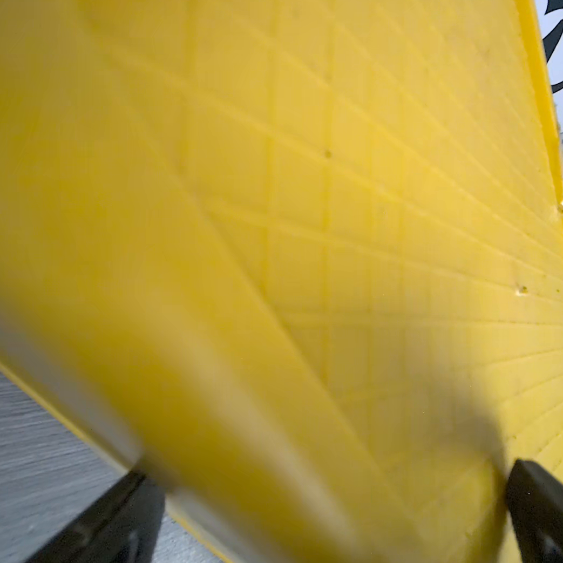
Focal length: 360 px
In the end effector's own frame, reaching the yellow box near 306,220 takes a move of 0.003 m to the left, 0.072 m up and 0.014 m back.
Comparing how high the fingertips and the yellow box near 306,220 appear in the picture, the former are lower.
